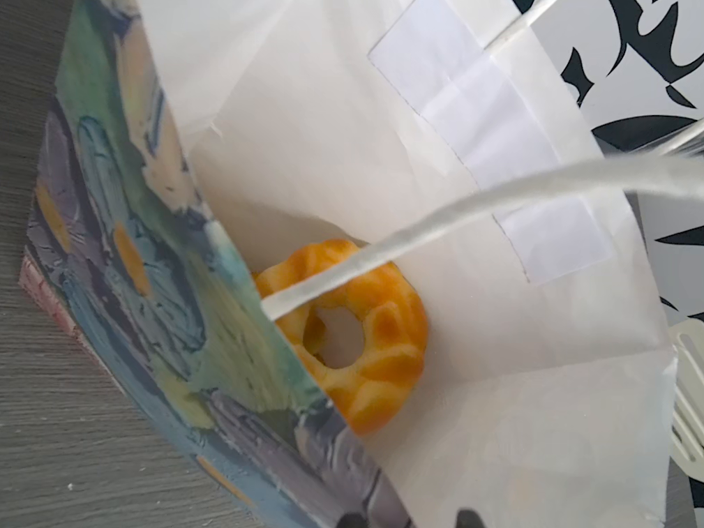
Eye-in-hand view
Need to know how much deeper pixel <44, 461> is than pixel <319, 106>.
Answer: approximately 68mm
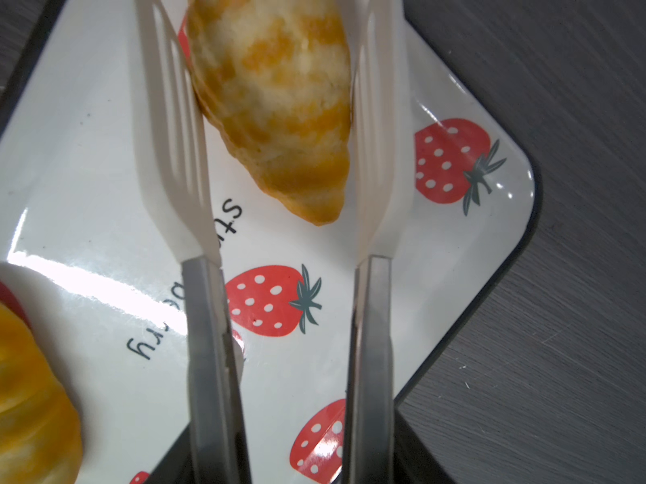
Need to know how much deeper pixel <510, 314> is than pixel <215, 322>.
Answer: approximately 153mm
